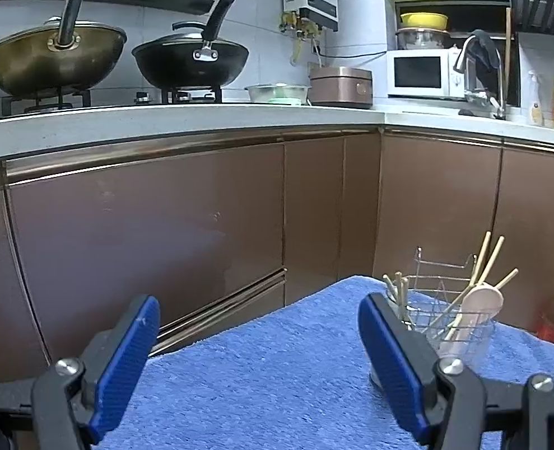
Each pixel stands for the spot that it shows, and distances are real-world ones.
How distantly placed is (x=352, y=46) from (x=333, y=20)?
0.632ft

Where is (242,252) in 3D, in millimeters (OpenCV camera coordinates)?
(-71, 56, 706)

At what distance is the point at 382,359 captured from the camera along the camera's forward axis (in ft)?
0.324

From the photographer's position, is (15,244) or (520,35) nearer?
(15,244)

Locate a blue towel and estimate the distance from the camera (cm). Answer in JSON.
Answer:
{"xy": [276, 434], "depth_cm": 33.0}

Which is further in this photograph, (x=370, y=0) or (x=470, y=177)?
(x=370, y=0)

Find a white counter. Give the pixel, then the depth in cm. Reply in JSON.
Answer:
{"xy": [97, 137], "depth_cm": 40.6}

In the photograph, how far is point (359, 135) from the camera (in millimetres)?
1038

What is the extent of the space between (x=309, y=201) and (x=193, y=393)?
1.929ft

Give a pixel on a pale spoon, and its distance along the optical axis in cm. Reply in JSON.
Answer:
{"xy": [480, 305], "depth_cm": 32.4}

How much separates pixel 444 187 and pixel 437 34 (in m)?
0.934

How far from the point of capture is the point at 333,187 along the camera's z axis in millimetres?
962

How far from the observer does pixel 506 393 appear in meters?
0.072

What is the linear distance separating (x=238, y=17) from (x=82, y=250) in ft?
4.074

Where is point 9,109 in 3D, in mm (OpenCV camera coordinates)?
(-542, -228, 512)

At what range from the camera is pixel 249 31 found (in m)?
1.328

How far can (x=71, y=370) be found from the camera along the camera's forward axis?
74 millimetres

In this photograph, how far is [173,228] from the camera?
553mm

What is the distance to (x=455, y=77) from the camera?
135.9 centimetres

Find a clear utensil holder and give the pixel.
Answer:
(461, 333)

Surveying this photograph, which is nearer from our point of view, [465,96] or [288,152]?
[288,152]
